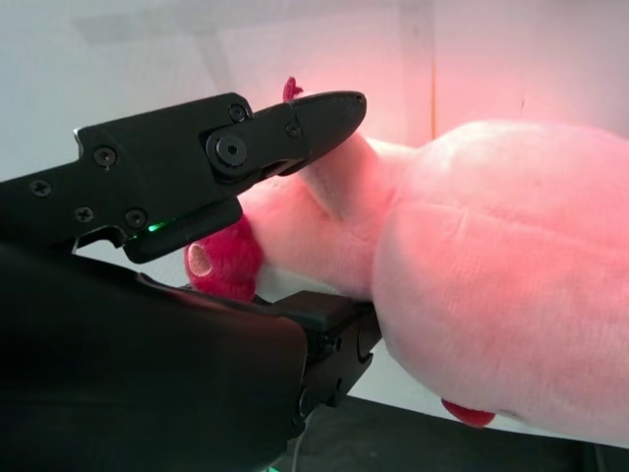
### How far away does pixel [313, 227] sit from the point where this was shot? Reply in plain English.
That's 5.0 inches.

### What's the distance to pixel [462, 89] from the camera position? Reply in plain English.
5.7 inches or so.

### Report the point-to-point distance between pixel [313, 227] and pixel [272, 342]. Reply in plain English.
The distance is about 2.2 inches.

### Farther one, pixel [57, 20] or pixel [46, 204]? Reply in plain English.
Pixel [57, 20] is more distant.

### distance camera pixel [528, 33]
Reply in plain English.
Approximately 4.9 inches.

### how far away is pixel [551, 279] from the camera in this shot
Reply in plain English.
I'd estimate 3.7 inches.

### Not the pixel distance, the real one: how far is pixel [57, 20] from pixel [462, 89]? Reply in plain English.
Roughly 7.3 inches.

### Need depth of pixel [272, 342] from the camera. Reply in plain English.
Approximately 3.0 inches.

